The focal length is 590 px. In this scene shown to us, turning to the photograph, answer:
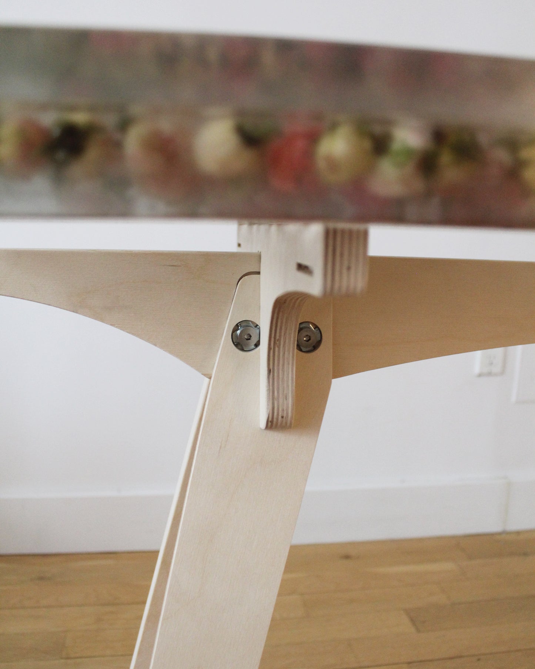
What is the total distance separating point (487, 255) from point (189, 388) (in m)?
0.71

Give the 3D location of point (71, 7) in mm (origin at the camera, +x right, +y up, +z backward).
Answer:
(-362, 603, -1091)

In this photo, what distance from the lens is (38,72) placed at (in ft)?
0.80

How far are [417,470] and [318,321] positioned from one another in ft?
3.34

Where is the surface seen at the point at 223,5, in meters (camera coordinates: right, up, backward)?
(-0.08, 0.62, -1.12)

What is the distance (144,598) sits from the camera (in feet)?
3.77

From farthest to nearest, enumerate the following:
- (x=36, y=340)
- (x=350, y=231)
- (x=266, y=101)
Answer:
(x=36, y=340) → (x=350, y=231) → (x=266, y=101)

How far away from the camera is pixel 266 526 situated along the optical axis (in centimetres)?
47

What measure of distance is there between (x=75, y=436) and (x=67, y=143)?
1.11 metres

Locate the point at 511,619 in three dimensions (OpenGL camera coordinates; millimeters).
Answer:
(466, -544, -1128)

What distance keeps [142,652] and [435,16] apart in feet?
3.98

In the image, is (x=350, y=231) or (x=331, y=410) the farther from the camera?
(x=331, y=410)

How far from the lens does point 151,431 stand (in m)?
1.28

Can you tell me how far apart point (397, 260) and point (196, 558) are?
11.4 inches

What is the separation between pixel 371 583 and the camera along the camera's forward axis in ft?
4.03

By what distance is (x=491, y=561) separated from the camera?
132 cm

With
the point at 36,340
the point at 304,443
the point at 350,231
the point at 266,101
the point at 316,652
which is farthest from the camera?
the point at 36,340

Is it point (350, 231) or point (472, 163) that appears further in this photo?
point (350, 231)

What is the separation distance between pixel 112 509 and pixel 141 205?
1.16 meters

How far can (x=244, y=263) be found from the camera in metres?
0.47

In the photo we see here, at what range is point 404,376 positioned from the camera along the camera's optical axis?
1.33m

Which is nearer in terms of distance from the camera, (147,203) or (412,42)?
(147,203)

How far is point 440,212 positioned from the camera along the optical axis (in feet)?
0.87
